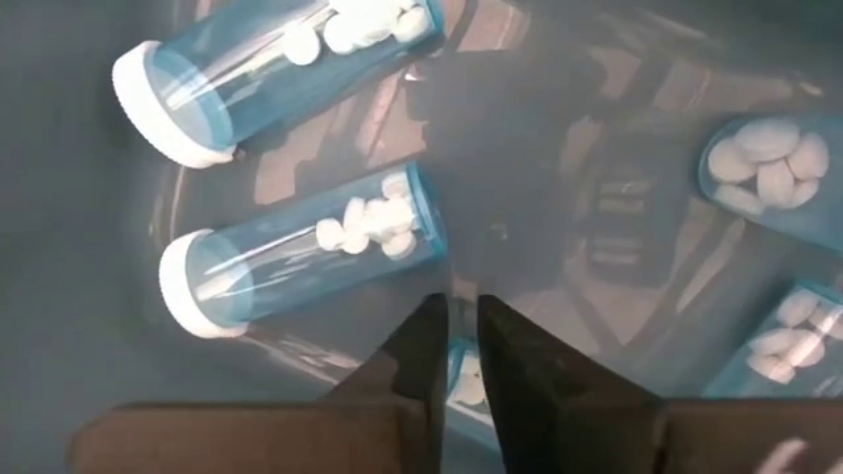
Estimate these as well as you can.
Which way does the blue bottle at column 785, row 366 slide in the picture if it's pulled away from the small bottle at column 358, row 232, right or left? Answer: Right
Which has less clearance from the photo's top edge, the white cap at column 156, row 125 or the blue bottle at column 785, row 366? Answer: The white cap
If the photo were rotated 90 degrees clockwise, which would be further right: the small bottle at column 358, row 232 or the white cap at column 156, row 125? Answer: The white cap
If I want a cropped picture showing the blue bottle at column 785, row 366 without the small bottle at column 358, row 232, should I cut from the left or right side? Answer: Left
